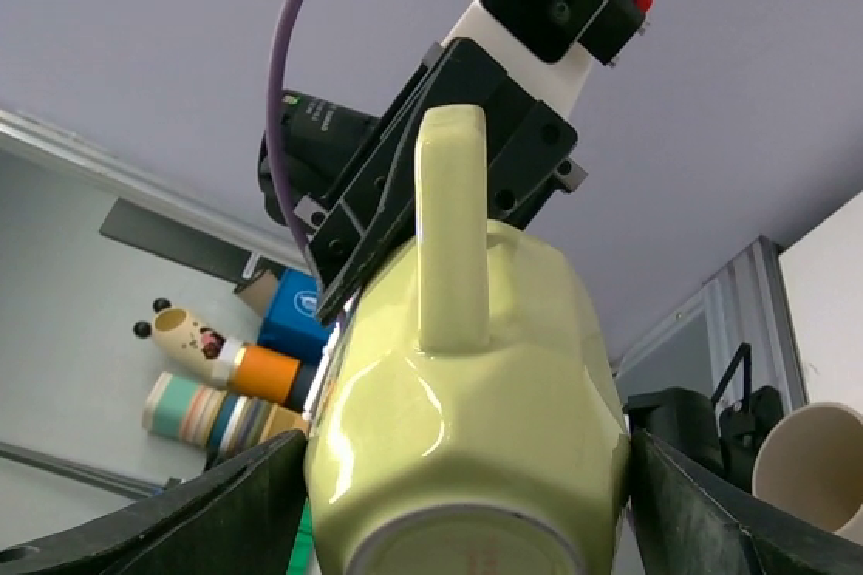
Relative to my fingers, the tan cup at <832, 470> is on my right.
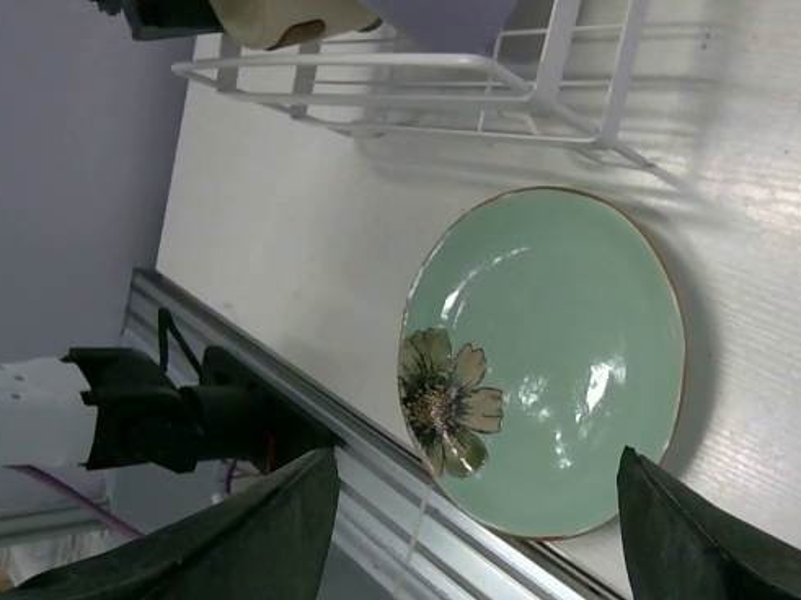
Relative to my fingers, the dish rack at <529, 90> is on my right.
